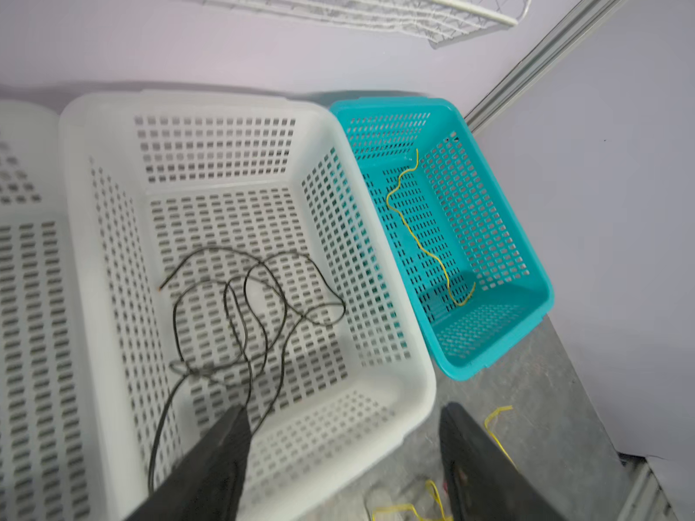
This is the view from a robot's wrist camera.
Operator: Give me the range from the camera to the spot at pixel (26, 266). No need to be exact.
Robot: 268 mm or so.
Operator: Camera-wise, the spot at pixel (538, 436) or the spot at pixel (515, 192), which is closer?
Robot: The spot at pixel (538, 436), by the look of it.
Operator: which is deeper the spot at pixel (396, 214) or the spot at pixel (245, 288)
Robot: It would be the spot at pixel (396, 214).
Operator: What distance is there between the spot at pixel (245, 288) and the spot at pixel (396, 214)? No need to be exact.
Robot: Approximately 274 mm.
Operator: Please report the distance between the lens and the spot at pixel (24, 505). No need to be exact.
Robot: It's roughly 223 mm from the lens.
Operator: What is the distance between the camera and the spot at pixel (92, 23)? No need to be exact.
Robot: Maybe 236 mm.
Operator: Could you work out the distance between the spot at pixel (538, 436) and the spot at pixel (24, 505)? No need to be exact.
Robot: It comes to 614 mm.
